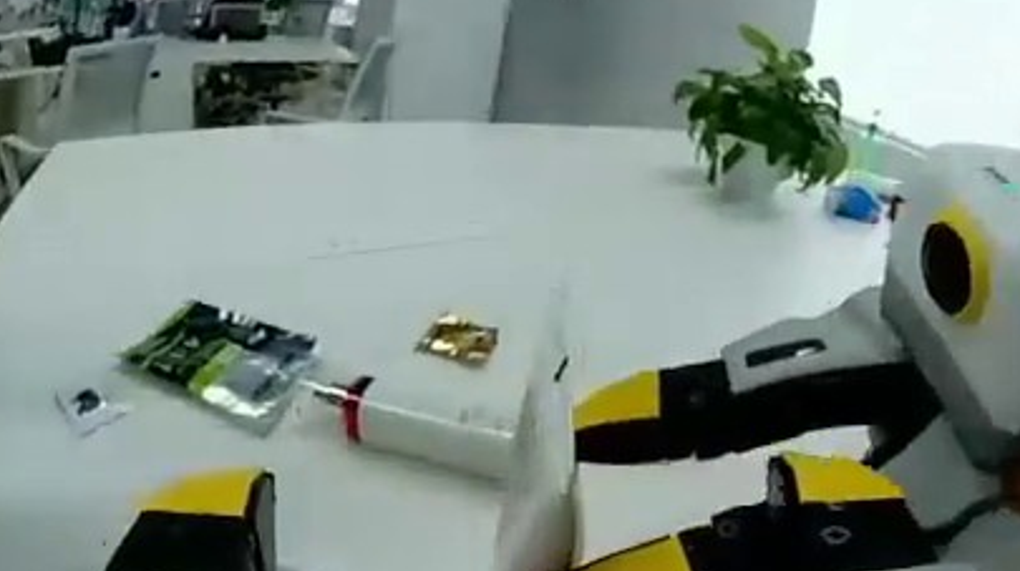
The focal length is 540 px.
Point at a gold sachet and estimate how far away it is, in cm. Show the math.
Location: (457, 340)
Endpoints: (428, 331), (495, 350)
Apparent span = sqrt((495 - 428)^2 + (350 - 331)^2) = 70 px
Real span ≈ 6.4 cm
Depth = focal length * real span / apparent span = 540 * 6.4 / 70 = 49.4 cm
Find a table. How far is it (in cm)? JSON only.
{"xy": [333, 225], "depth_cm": 65.8}
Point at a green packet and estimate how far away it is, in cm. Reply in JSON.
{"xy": [217, 355], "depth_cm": 37.7}
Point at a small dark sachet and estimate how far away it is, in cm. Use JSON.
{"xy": [86, 408], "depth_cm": 28.4}
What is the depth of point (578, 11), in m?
3.507
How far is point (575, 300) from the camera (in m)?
0.579
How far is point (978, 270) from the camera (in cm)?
8.7
